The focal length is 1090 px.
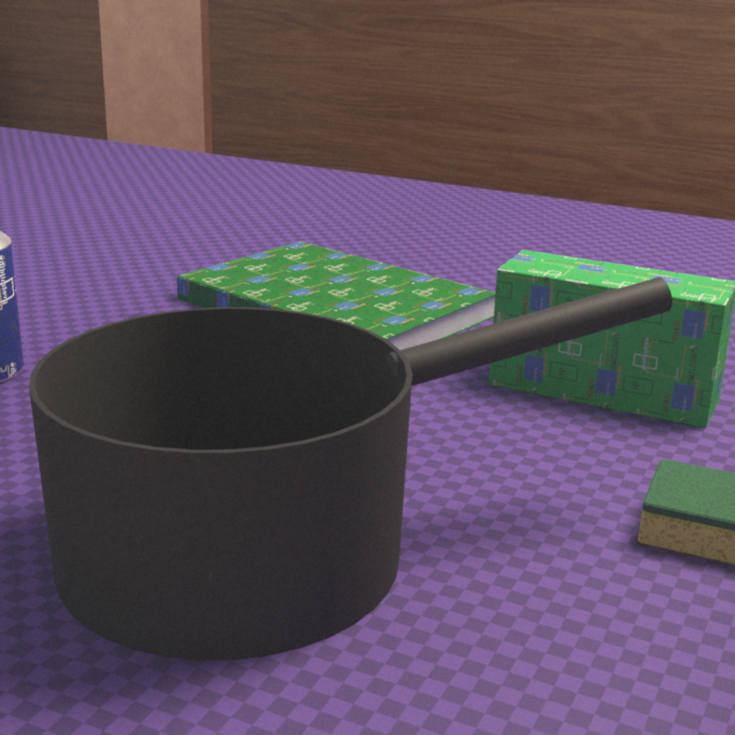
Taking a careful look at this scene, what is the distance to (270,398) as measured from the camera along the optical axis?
691 millimetres

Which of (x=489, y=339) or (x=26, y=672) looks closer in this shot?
(x=26, y=672)

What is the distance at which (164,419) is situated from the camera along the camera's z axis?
683 millimetres

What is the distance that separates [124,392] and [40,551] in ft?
0.344

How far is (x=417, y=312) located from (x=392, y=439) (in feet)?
1.361

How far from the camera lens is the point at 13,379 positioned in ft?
2.797

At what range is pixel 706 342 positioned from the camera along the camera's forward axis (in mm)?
778

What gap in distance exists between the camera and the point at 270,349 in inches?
26.76

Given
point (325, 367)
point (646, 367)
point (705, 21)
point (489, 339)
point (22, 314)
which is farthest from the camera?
point (705, 21)

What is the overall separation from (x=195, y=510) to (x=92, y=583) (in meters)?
0.081

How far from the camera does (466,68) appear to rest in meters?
3.298

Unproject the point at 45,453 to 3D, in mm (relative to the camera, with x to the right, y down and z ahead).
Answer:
(-158, 43, 539)

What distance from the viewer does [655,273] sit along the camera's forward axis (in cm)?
82.9

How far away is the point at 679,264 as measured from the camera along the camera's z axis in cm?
119.2

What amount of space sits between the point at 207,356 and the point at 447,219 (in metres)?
0.719

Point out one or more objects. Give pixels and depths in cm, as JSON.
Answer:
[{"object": "box", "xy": [625, 357], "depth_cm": 80.8}, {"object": "book", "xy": [342, 292], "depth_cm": 99.9}]

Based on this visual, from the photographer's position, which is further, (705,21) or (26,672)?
(705,21)

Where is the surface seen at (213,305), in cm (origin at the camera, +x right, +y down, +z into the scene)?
(-14.2, -5.7, 101.1)
